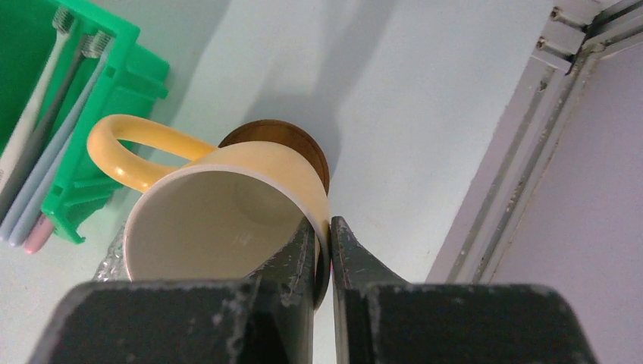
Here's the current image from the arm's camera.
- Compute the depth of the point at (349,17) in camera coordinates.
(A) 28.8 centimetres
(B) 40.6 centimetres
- (A) 28.8 centimetres
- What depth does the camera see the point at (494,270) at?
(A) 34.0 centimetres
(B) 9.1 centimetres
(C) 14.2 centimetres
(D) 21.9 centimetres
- (A) 34.0 centimetres
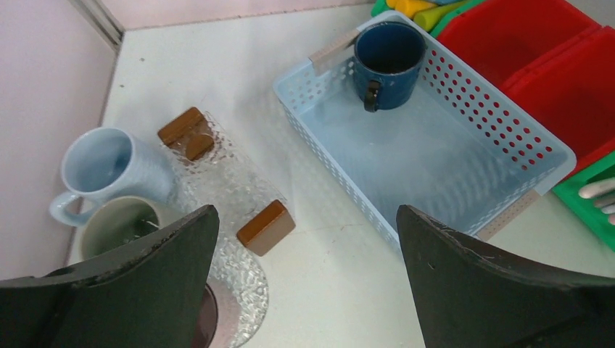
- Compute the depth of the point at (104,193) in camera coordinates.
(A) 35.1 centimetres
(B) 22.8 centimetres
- (A) 35.1 centimetres
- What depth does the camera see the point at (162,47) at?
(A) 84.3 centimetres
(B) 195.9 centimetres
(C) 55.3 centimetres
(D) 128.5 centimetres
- (C) 55.3 centimetres
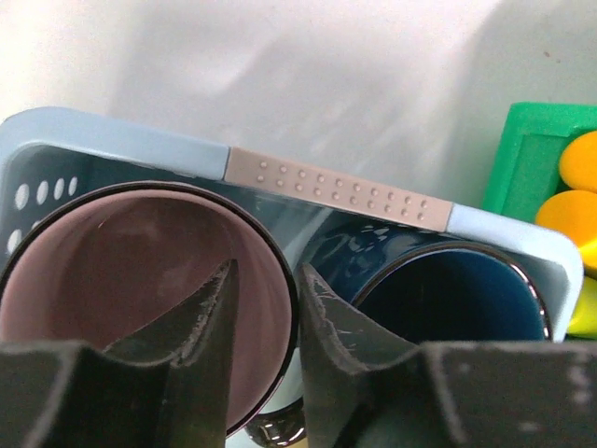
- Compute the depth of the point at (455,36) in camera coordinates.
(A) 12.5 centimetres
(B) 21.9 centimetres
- (B) 21.9 centimetres
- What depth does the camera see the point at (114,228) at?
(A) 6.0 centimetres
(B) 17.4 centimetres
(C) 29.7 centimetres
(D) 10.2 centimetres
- (B) 17.4 centimetres
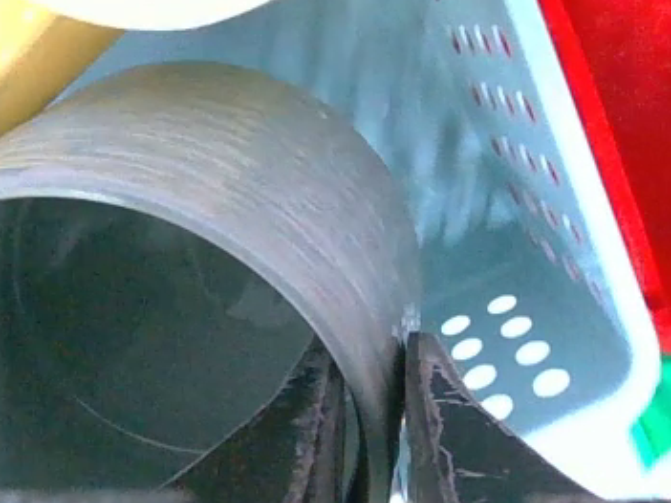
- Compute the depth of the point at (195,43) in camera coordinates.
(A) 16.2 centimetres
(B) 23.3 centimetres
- (B) 23.3 centimetres
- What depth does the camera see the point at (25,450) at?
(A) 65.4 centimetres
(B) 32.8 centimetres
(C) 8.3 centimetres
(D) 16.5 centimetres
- (D) 16.5 centimetres
